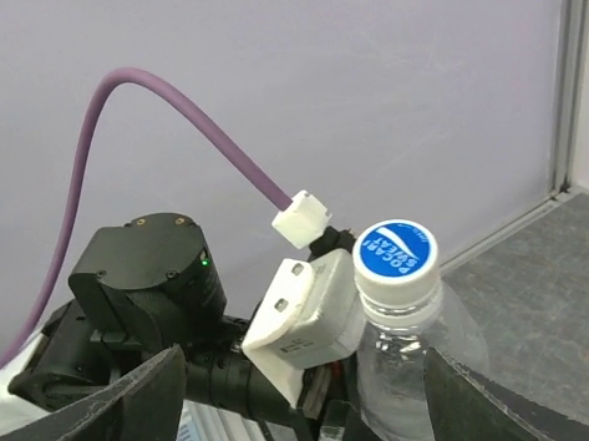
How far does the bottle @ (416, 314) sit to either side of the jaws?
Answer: Right: 4.0 centimeters.
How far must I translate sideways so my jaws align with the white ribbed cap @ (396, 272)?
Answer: Right: 3.1 centimeters.
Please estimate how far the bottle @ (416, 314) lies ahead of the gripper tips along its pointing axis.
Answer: 2.5 centimeters.
